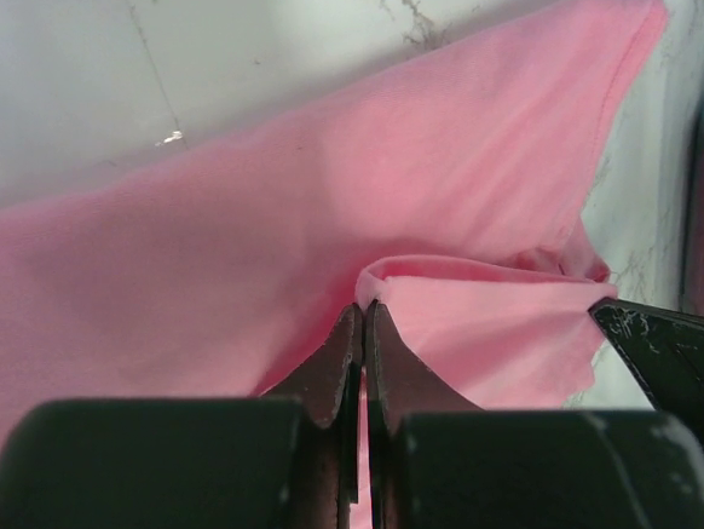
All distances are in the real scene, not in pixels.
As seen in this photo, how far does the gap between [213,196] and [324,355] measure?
54 millimetres

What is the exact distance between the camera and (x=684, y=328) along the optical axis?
22.5cm

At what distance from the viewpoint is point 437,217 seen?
0.178 m

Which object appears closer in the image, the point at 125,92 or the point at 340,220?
the point at 125,92

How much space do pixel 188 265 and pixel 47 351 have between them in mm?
39

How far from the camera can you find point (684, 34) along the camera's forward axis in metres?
0.269

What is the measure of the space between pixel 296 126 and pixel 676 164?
0.304 meters

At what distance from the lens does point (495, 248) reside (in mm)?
203

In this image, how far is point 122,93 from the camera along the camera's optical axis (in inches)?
4.68

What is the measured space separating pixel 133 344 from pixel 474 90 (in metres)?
0.134

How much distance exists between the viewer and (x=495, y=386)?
21.8 cm

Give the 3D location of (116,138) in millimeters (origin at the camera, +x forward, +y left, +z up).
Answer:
(121, 60, 32)

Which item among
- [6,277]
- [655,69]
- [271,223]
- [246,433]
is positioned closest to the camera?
[246,433]

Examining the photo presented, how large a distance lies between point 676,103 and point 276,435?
351mm

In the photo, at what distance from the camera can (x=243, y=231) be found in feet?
0.449

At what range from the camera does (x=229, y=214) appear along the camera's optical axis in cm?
13.2

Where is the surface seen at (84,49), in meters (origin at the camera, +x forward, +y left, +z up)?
(0.112, 0.063, 0.051)

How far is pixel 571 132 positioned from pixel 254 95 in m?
0.141

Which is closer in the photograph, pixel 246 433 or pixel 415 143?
pixel 246 433

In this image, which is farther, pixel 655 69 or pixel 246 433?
pixel 655 69

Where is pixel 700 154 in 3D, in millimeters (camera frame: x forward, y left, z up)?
(315, -241, 76)

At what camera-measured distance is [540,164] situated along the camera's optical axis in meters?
0.200

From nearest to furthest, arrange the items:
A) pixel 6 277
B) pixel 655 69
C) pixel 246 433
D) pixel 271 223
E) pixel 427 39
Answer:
pixel 246 433, pixel 6 277, pixel 271 223, pixel 427 39, pixel 655 69
